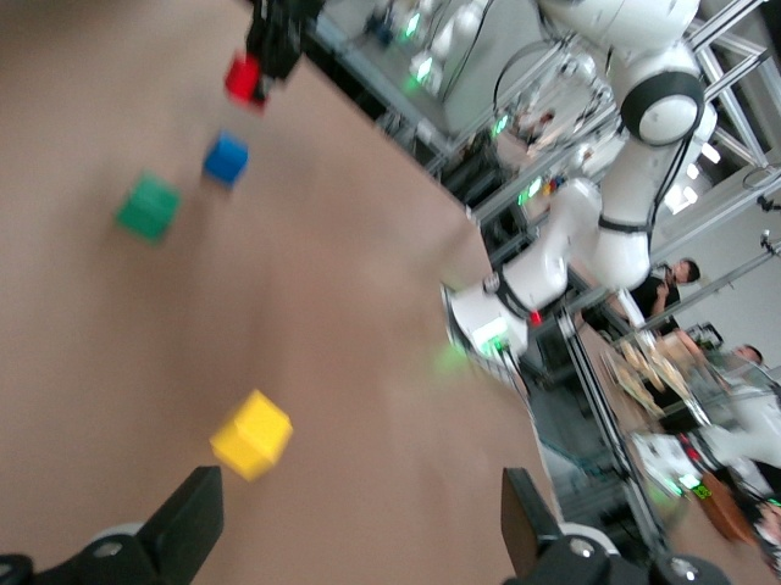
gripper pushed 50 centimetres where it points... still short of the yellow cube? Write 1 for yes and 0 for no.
0
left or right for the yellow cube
Left.
